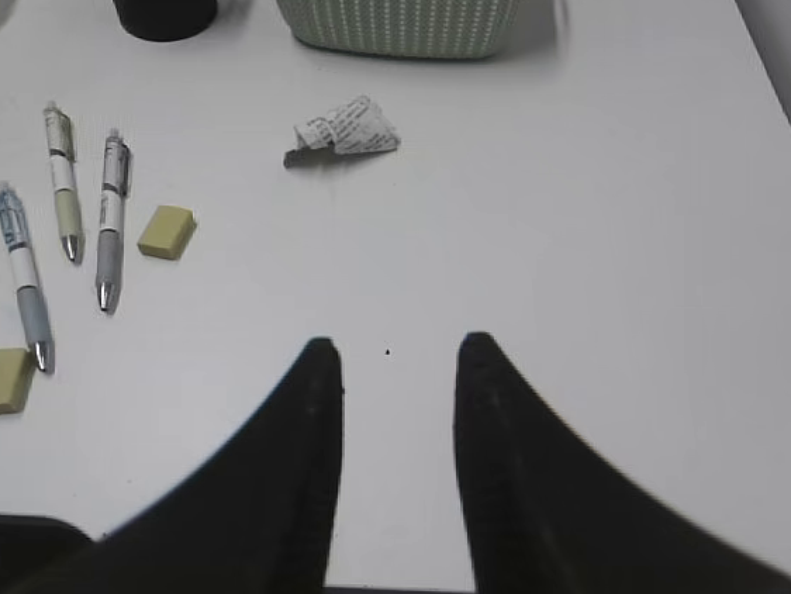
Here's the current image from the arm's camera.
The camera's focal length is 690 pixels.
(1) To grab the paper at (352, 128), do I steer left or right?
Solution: left
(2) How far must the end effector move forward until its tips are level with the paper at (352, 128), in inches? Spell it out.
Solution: thirteen inches
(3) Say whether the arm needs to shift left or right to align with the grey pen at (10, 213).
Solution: left
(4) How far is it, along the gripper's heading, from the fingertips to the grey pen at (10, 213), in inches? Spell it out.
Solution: eleven inches
